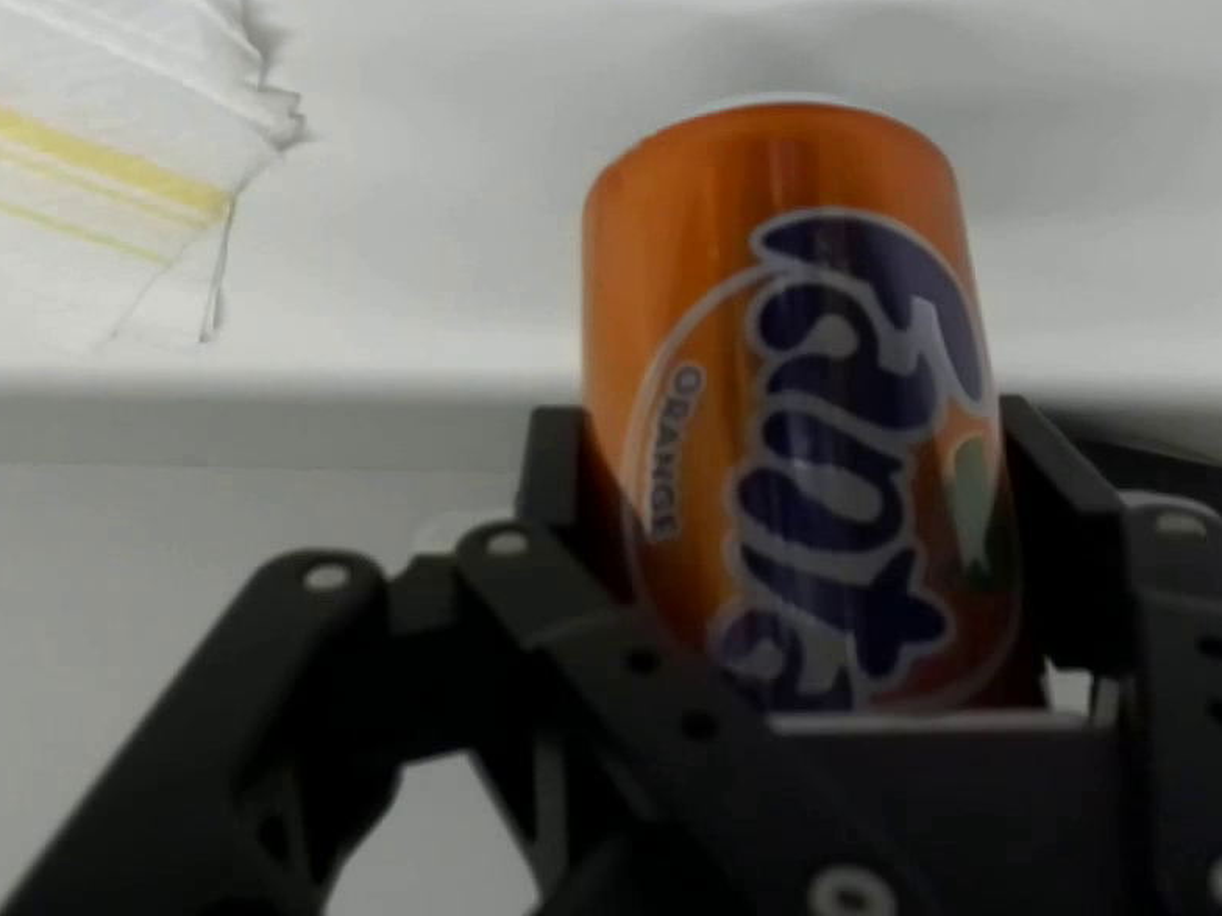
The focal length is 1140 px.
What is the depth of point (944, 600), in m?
0.126
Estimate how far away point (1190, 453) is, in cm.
36.6
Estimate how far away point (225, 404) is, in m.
0.373
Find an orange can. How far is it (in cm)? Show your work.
Pixel: (788, 379)
Endpoints: (589, 448), (995, 385)
Apparent size = sqrt((995 - 589)**2 + (448 - 385)**2) = 411 px
Actual size ~ 5.2 cm
Depth = focal length * actual size / apparent size = 1140 * 5.2 / 411 = 14.4 cm
